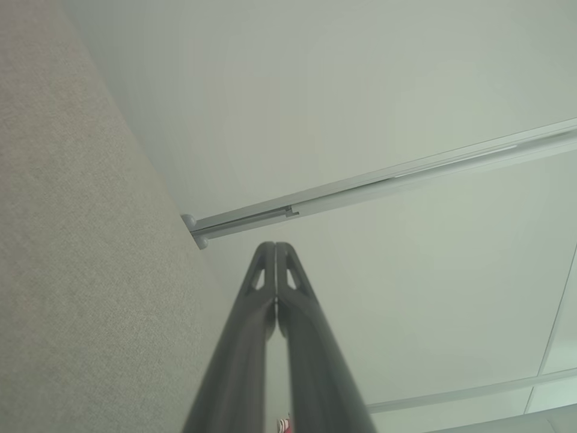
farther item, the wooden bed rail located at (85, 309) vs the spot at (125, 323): Not visible.
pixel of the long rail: (406, 174)
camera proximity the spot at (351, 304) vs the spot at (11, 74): spot at (11, 74)
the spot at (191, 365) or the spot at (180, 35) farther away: spot at (180, 35)
